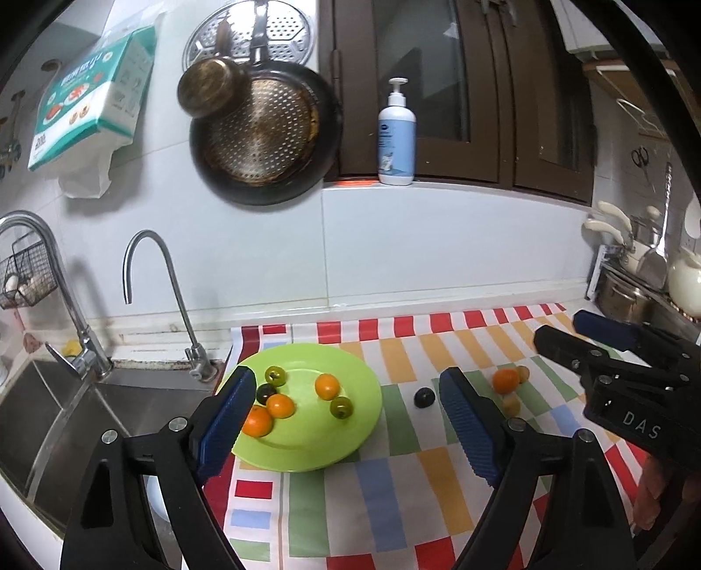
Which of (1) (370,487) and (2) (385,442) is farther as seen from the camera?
(2) (385,442)

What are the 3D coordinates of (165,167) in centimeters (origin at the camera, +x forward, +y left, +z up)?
(32.4, 29.4, 21.0)

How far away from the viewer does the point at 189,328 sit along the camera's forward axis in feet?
1.168

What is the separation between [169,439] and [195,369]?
13.79 inches

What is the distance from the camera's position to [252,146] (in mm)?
302

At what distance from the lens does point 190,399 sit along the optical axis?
13.85 inches

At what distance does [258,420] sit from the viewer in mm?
270

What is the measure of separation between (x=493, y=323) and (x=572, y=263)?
328mm

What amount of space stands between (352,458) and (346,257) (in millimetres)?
305

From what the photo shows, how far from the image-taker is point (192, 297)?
0.437m

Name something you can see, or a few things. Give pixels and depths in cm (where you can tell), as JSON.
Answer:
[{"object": "dark round fruit", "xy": [424, 397], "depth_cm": 31.5}, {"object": "striped checked cloth", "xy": [394, 482], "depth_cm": 22.9}, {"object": "steel sink", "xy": [48, 412]}, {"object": "round lime-green plastic plate", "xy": [368, 421], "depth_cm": 28.9}]

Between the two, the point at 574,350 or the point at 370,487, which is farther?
the point at 370,487

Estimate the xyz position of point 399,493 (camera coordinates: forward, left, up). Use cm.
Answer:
(21.7, -5.3, -19.8)

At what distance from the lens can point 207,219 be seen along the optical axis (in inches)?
14.89

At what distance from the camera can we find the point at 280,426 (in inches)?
11.67

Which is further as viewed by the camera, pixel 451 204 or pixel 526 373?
pixel 451 204

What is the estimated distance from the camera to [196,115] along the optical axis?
0.242m

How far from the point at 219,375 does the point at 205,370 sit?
25 millimetres
